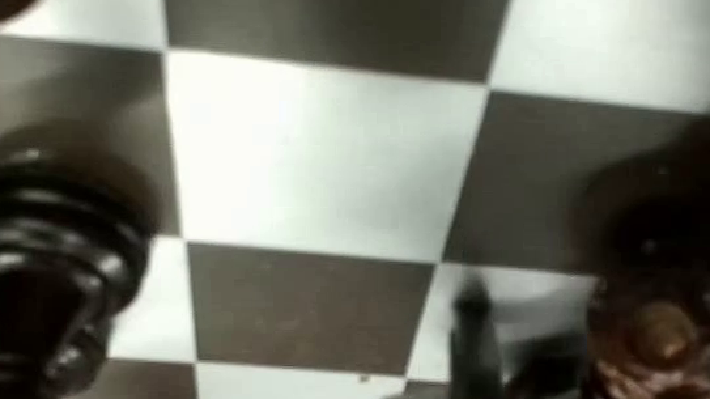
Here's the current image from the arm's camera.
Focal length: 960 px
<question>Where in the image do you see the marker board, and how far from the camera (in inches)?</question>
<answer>I'd need a view that shows the marker board, and this one doesn't.</answer>
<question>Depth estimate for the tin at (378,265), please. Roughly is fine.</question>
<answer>I can't answer that: there isn't a tin in the photo.</answer>
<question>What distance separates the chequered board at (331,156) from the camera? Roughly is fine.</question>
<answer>5 inches</answer>
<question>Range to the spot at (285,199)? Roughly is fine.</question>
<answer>6 inches</answer>
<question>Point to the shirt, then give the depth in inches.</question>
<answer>I'd need a view that shows the shirt, and this one doesn't.</answer>
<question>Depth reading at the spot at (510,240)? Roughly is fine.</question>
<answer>6 inches</answer>
